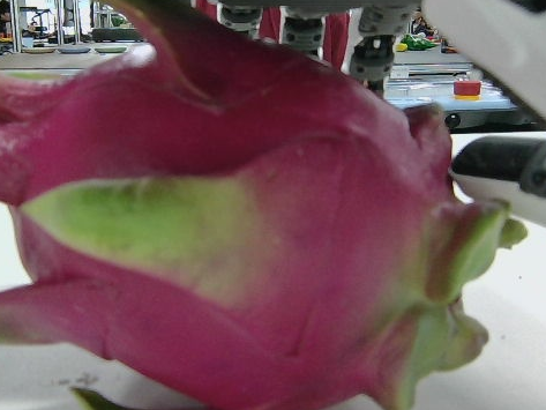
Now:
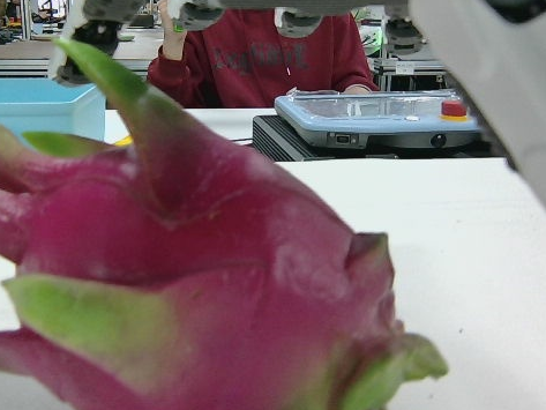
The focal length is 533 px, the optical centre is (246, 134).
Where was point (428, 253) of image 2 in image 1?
hidden
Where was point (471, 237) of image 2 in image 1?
hidden
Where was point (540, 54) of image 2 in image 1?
moved
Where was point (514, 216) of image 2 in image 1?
out of view
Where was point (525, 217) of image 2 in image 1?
out of view
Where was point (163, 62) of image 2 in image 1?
hidden
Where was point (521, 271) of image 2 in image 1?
out of view
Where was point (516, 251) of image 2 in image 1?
out of view
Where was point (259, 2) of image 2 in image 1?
on the gripper
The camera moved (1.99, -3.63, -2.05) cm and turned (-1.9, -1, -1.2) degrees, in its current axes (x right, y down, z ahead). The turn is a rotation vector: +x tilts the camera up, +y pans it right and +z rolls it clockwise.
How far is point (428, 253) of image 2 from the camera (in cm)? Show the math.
Match in image 1: hidden, so can't triangulate
Depth by eye ≈ 31.9 cm
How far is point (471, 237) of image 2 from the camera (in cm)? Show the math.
Match in image 1: hidden, so can't triangulate
Depth by eye ≈ 34.3 cm
